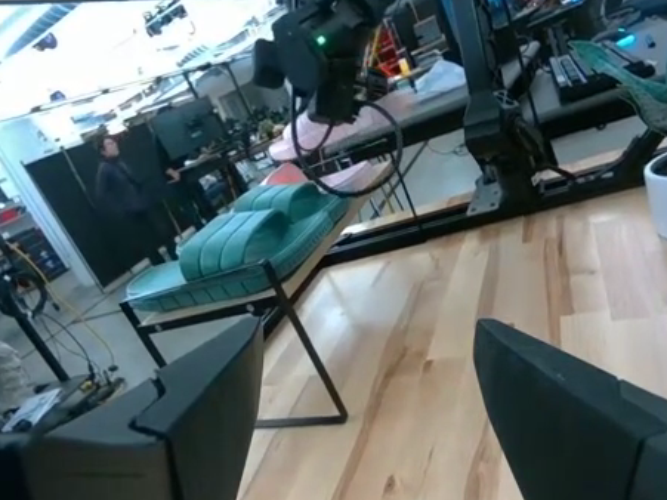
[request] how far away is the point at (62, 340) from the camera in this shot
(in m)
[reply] Depth: 3.618 m.
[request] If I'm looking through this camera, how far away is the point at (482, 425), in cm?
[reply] Maybe 39.1 cm.
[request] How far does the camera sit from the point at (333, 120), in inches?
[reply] About 22.4 in.
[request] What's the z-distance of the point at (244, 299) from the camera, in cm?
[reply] It's about 44.0 cm away.
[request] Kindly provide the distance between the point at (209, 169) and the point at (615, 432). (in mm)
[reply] It comes to 4859 mm.
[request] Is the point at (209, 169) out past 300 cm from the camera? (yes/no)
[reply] Yes
